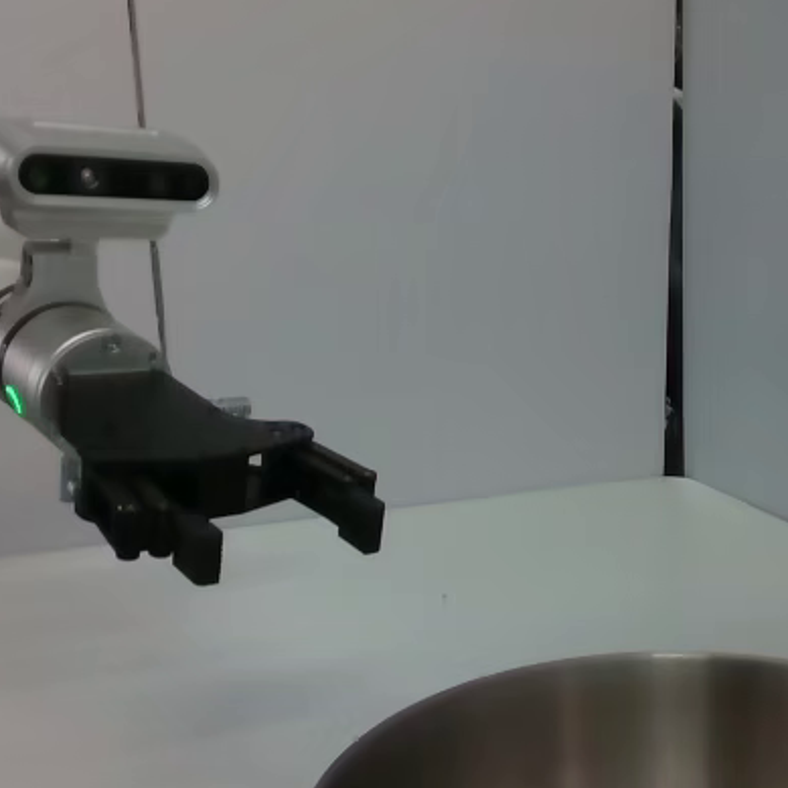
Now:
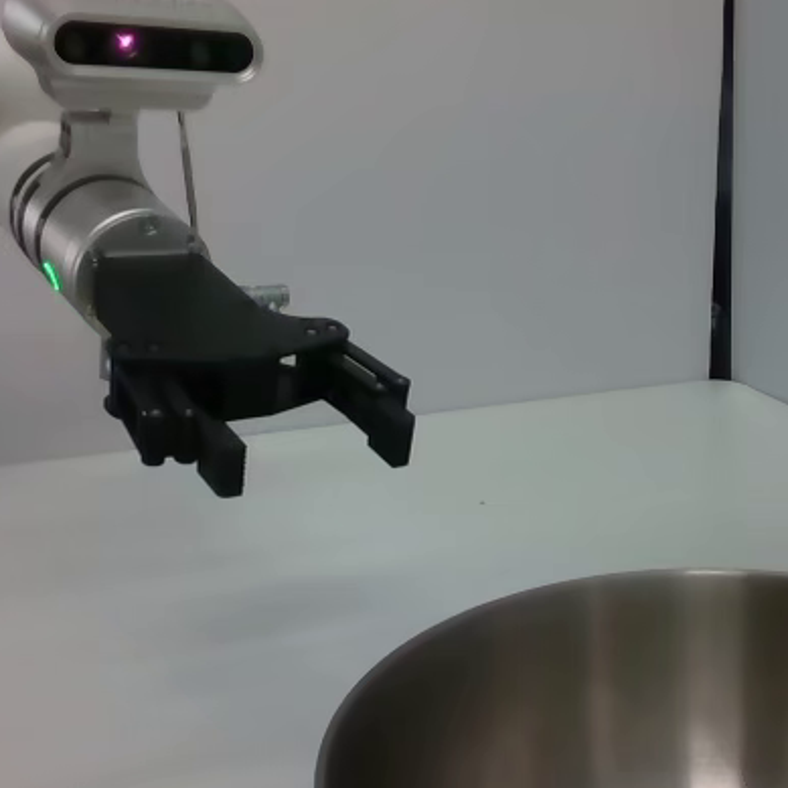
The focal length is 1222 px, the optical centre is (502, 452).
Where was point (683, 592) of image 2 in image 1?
[649, 675]
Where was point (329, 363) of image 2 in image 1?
[296, 460]
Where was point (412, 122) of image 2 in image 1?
[376, 228]
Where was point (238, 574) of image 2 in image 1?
[204, 666]
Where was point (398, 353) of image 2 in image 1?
[360, 449]
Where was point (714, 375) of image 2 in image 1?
[667, 472]
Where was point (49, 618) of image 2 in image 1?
[15, 712]
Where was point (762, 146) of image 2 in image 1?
[711, 255]
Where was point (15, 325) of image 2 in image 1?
out of view
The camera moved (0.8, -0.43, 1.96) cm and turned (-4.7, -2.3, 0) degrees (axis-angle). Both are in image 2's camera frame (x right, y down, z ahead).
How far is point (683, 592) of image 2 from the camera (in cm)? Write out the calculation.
In image 1: (649, 675)
Lens distortion: small
With the camera's turn undone = (649, 675) rotated by (4.7, 2.3, 0) degrees = (697, 574)
Disparity in y = 574 - 592 = -18 px
Pixels from centre = 574 - 452 = 122 px
Depth = (focal length * move down - pixels from centre * move ahead) / disparity = (1222 * (-0.43) - 122 * 1.96) / (-18) = (-525.46 - 239.12) / (-18) = -764.58 / (-18) = 42.5 cm
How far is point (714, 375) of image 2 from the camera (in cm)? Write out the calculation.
In image 1: (667, 472)
Lens distortion: small
With the camera's turn undone = (667, 472) rotated by (4.7, 2.3, 0) degrees = (718, 371)
Disparity in x = 718 - 714 = 4 px, too small to triangulate
Depth ≈ 103.6 cm
